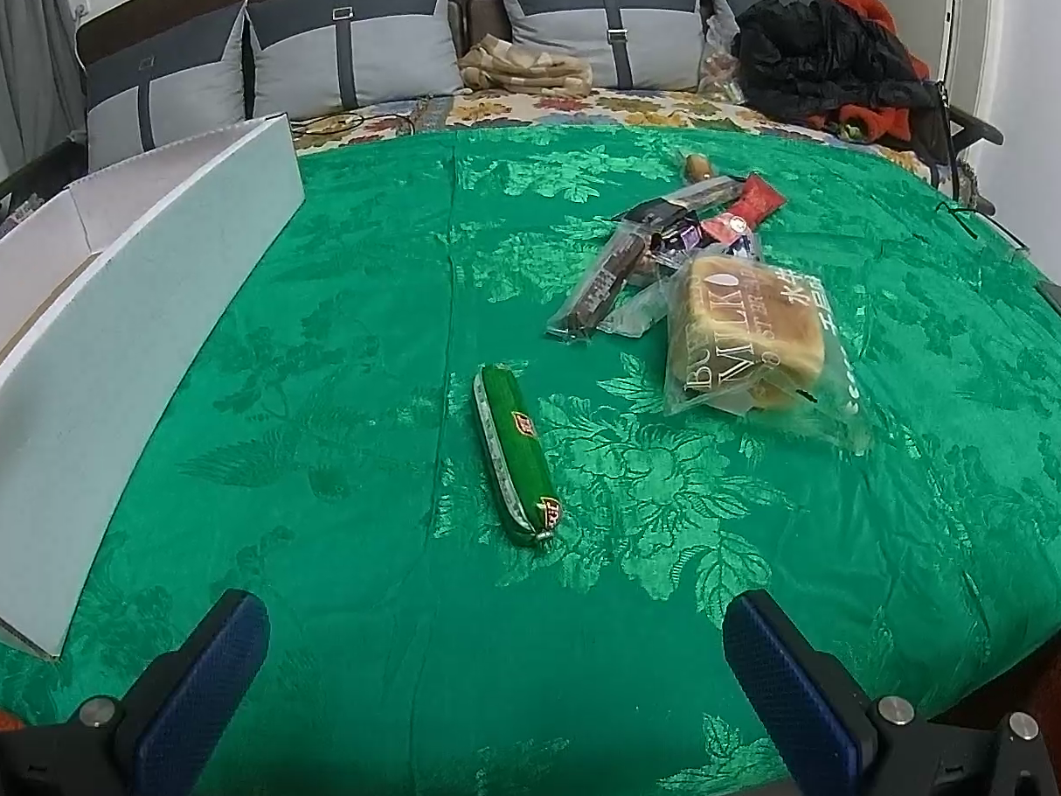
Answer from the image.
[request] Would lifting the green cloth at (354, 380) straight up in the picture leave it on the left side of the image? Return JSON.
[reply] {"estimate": "yes"}
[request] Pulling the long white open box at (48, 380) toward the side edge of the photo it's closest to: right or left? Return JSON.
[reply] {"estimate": "left"}
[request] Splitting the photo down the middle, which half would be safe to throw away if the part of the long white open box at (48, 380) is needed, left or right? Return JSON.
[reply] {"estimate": "right"}
